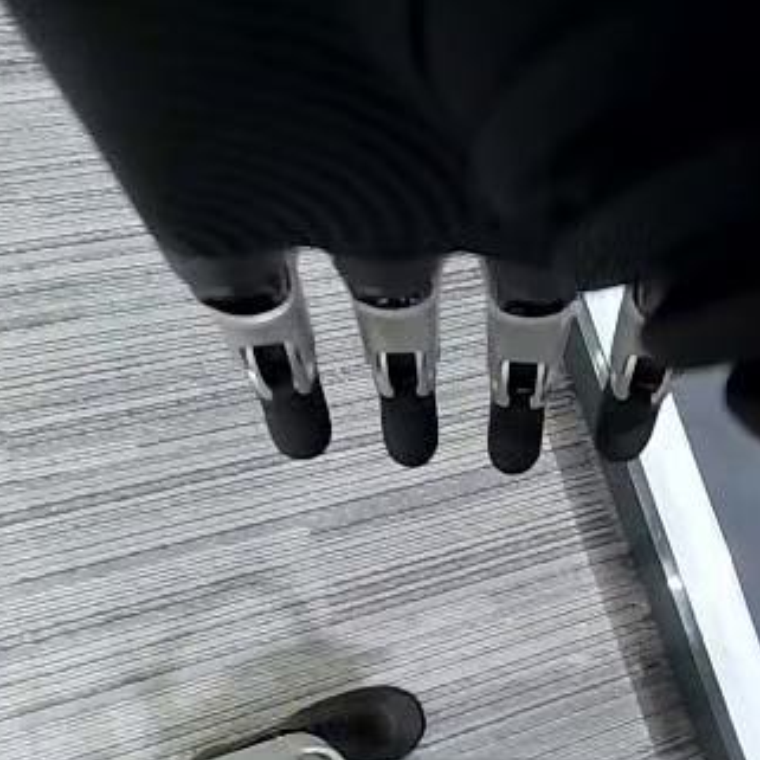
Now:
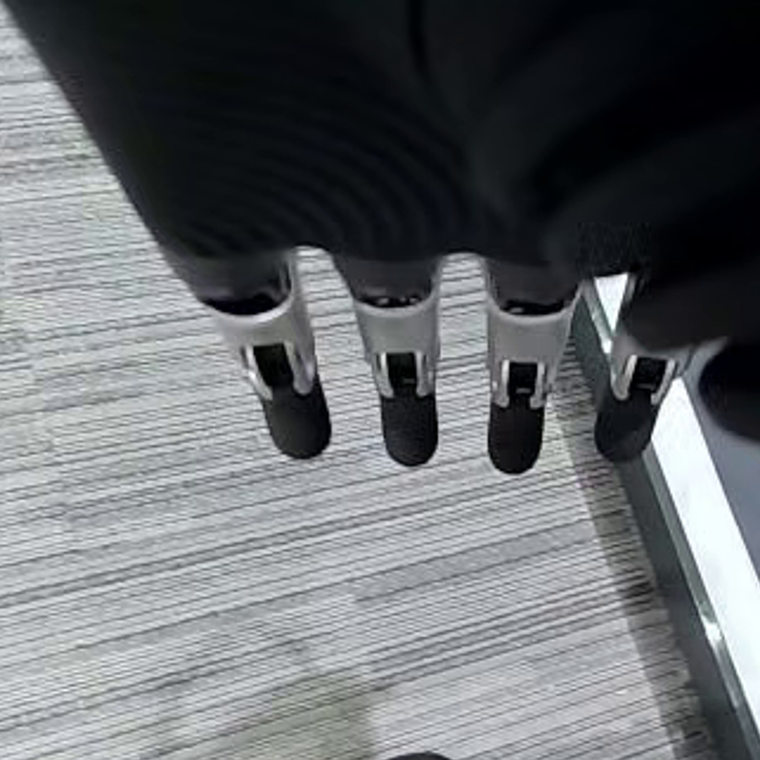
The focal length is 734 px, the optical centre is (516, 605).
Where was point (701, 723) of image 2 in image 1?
[660, 655]
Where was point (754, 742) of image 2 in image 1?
[707, 676]
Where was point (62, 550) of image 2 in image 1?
[1, 480]
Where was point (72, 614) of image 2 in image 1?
[14, 546]
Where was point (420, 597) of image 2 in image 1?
[375, 531]
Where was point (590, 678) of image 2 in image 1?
[549, 612]
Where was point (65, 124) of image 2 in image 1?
out of view
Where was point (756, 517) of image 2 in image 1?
[713, 446]
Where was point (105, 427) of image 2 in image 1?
[43, 351]
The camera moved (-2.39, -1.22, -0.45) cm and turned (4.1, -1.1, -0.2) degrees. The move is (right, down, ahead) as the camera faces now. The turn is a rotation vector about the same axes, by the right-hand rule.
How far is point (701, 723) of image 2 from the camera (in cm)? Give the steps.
Match in image 1: (660, 655)
Lens distortion: small
Corrected for the turn = (660, 655) rotated by (-4.1, 1.1, 0.2) degrees = (676, 709)
Parallax in x = 676 − 701 = -25 px
Pixels from centre = 676 − 516 = 160 px
Depth = (focal length × move right − pixels from centre × move ahead) / parallax = (734 × (-2.39) − 160 × (-0.45)) / (-25) = (-1754.26 − (-72)) / (-25) = -1682.26 / (-25) = 67.3 cm
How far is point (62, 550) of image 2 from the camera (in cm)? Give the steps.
Match in image 1: (1, 480)
Lens distortion: small
Corrected for the turn = (1, 480) rotated by (-4.1, 1.1, 0.2) degrees = (27, 533)
Parallax in x = 27 − 62 = -35 px
Pixels from centre = 27 − 516 = -489 px
Depth = (focal length × move right − pixels from centre × move ahead) / parallax = (734 × (-2.39) − (-489) × (-0.45)) / (-35) = (-1754.26 − 220.05) / (-35) = -1974.31 / (-35) = 56.4 cm
